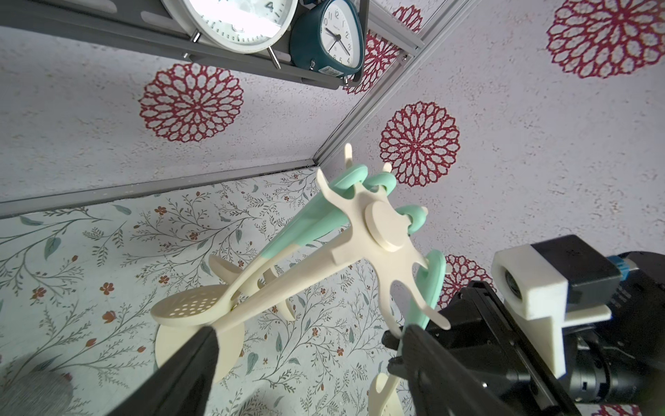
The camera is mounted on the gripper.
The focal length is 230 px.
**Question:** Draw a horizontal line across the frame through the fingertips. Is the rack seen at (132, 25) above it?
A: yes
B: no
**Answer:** A

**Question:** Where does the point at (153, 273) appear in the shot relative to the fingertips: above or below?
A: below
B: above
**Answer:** B

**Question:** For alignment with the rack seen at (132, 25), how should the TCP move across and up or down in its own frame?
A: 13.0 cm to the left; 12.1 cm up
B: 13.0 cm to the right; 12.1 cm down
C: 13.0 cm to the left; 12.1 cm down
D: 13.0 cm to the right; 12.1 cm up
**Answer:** A

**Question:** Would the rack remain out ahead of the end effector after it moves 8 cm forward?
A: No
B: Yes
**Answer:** B

